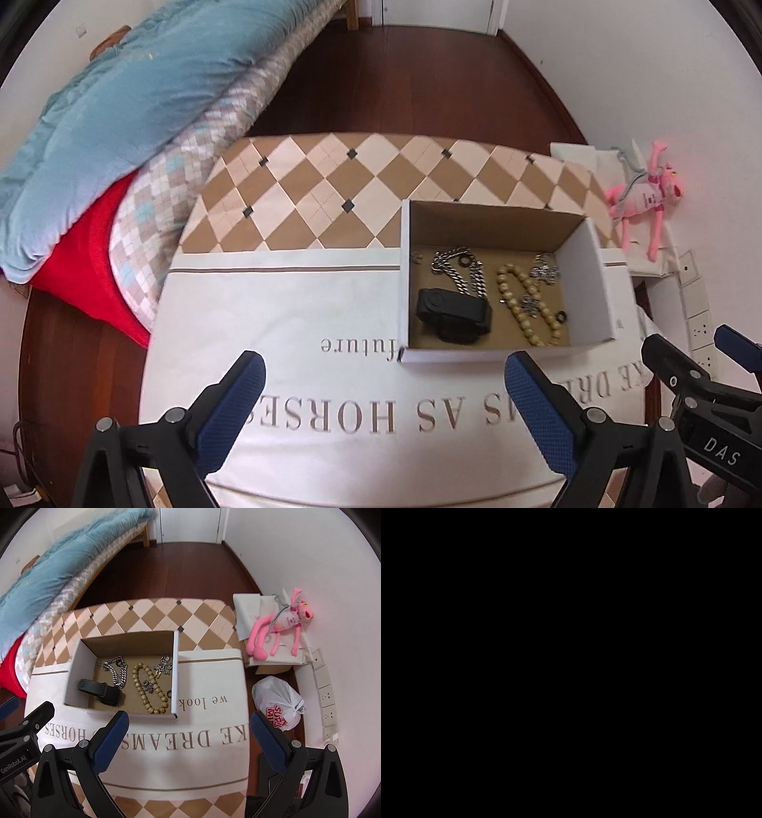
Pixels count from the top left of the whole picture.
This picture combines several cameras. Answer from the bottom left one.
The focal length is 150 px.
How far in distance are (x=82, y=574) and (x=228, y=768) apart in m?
0.88

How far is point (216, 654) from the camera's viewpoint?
0.917 ft

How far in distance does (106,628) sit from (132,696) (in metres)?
0.18

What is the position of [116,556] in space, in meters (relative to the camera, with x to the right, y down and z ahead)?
(-0.977, -1.524, 1.358)

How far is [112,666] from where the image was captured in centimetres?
25.7

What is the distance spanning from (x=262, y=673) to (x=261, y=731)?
647 mm

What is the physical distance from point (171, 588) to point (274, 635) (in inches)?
33.00

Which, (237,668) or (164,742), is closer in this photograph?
(164,742)

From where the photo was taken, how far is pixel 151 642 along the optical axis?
0.771 feet

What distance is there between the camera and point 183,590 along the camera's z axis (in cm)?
102.2

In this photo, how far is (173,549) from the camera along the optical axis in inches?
54.65

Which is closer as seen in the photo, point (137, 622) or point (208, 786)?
point (208, 786)

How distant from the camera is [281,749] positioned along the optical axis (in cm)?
6.2

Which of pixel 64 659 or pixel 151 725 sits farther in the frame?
pixel 64 659

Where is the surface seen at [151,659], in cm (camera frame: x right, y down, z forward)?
(-7.0, -2.0, 26.9)

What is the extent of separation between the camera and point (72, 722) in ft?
0.70

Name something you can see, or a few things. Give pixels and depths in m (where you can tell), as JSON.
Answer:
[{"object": "tan bead bracelet", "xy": [149, 689]}, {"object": "printed cloth", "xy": [205, 758], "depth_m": 0.206}]

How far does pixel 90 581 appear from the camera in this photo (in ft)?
1.71
